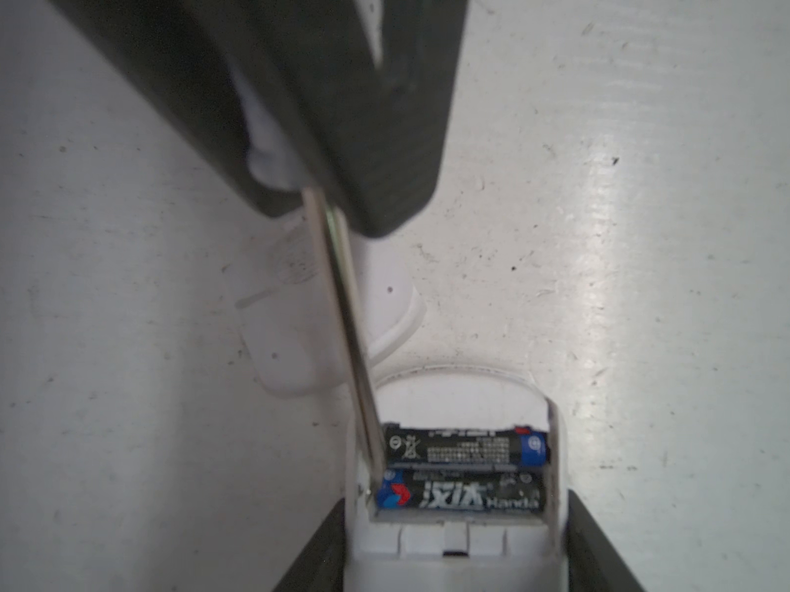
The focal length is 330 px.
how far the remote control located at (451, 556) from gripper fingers 2 cm
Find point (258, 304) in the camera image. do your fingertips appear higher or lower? lower
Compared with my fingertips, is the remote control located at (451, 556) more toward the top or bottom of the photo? bottom
